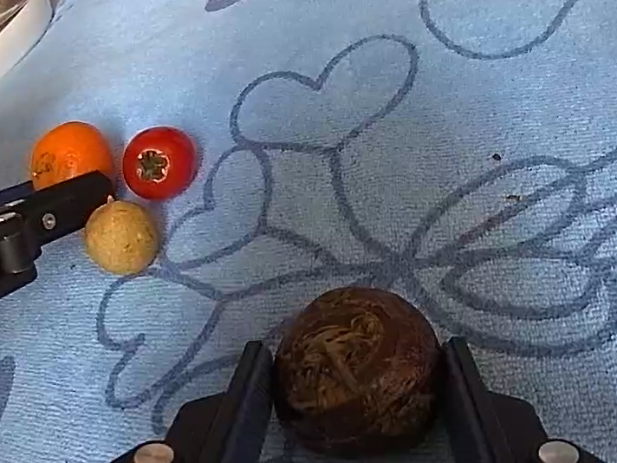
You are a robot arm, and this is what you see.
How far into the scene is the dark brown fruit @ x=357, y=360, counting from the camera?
10.9cm
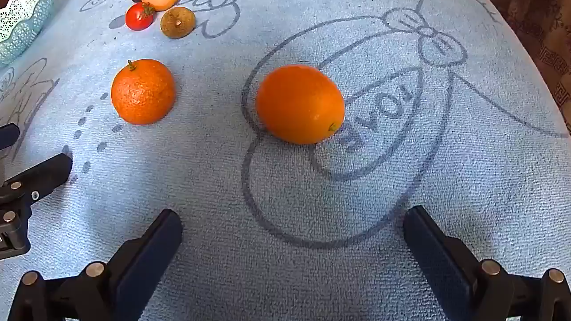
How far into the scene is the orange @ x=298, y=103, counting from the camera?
11.4cm
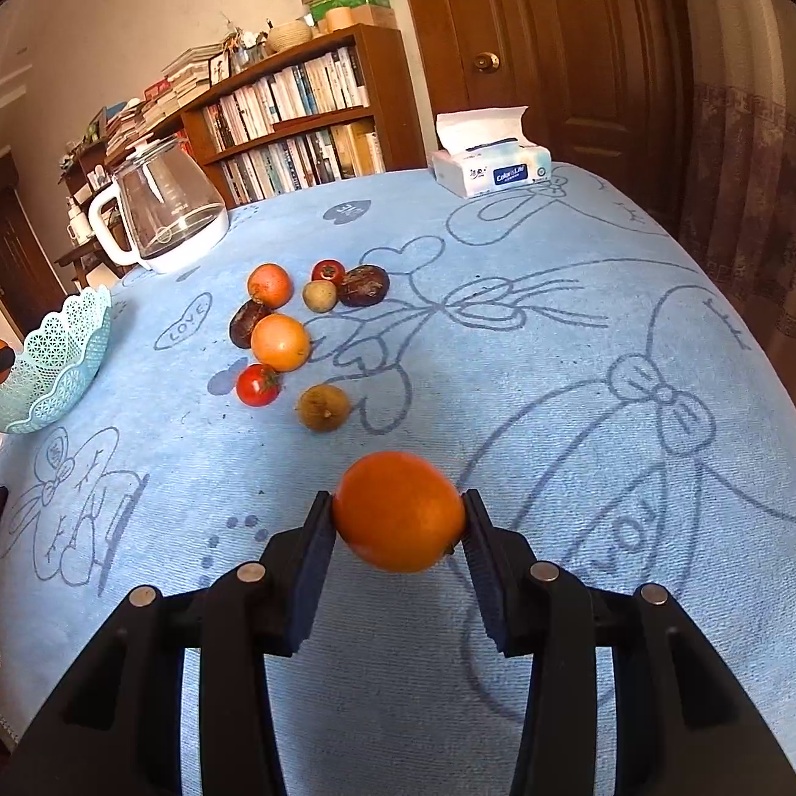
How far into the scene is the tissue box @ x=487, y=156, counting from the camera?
35.9cm
